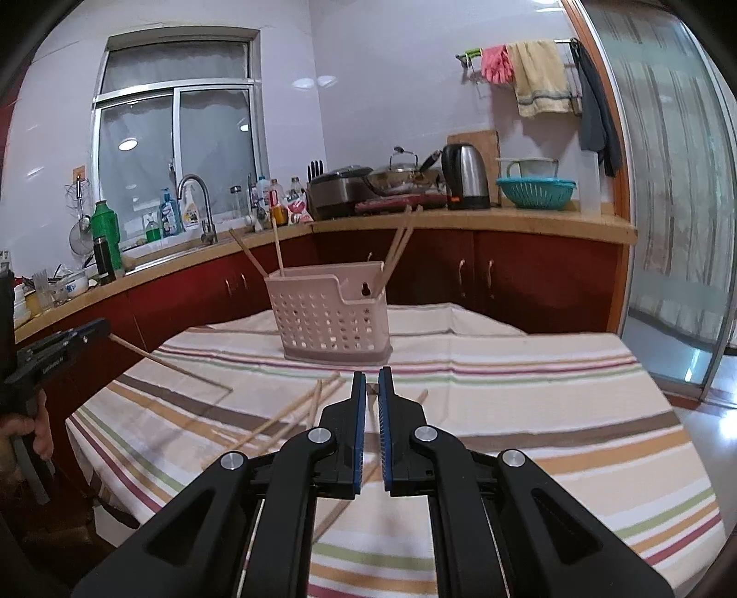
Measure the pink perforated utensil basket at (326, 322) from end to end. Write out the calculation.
Actual size ~ 15.7 cm
Edge pixels: (324, 265), (332, 363)
Apparent size = sqrt((332 - 324)**2 + (363 - 265)**2) = 98 px
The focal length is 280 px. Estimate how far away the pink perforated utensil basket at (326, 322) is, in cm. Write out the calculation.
Depth = focal length * actual size / apparent size = 280 * 15.7 / 98 = 44.9 cm
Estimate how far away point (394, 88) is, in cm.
117.8
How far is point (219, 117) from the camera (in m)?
1.297
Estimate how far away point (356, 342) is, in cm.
41.6
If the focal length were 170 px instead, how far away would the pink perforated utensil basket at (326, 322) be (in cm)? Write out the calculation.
Depth = focal length * actual size / apparent size = 170 * 15.7 / 98 = 27.2 cm
